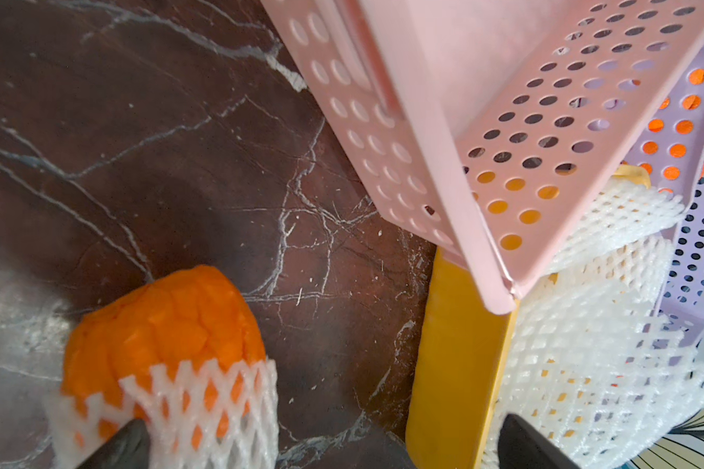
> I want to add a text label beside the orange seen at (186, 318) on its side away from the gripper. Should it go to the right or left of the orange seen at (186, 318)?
left
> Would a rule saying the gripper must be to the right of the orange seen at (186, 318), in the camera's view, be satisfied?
yes
